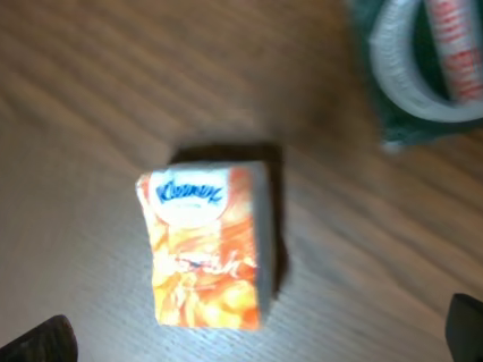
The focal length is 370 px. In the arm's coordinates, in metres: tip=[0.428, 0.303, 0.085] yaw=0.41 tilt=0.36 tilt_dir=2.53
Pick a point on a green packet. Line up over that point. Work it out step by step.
Green packet: at (471, 64)
Going straight down, the gripper lands at: (285, 252)
Gap right in the image ~ 0.068 m
Gap up in the image ~ 0.079 m
Image right, in the arm's axes = (cos(yaw), sin(yaw)) = (cos(0.41), sin(0.41)) = (0.917, 0.399)
Image up, in the arm's axes = (-sin(yaw), cos(yaw)) = (-0.399, 0.917)
Move = gap right * image right + gap up * image up = 0.068 * (0.917, 0.399) + 0.079 * (-0.399, 0.917) = (0.031, 0.100) m
New position = tip + move = (0.428, 0.303) + (0.031, 0.100) = (0.459, 0.403) m
Distance to move = sqrt(0.031**2 + 0.100**2) = 0.105 m
Lined up to begin with (within 0.02 m)? 0.105 >= 0.02, so no
